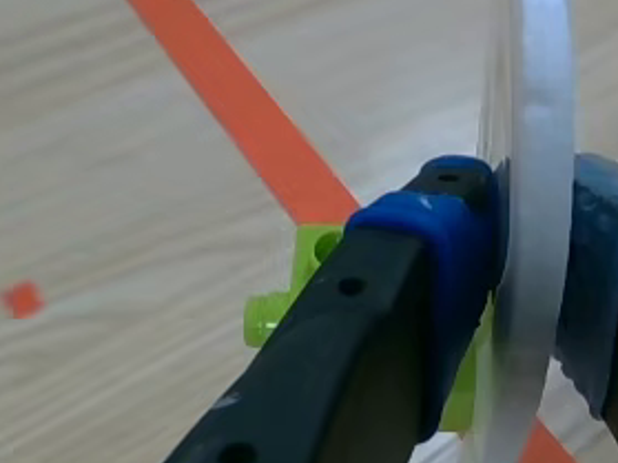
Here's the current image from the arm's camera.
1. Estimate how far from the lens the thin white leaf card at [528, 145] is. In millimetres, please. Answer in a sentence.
In this image, the depth of the thin white leaf card at [528, 145] is roughly 114 millimetres.
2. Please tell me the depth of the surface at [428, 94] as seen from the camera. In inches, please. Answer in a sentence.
Along the camera's viewing axis, the surface at [428, 94] is 11.6 inches out.
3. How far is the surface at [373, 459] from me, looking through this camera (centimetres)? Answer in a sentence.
The distance from the camera to the surface at [373, 459] is 10.9 centimetres.
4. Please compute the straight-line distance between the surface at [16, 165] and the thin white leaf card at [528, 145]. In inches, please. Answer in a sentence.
The actual distance between the surface at [16, 165] and the thin white leaf card at [528, 145] is close to 7.9 inches.
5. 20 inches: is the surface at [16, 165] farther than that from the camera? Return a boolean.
False
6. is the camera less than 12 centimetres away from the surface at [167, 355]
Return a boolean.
False
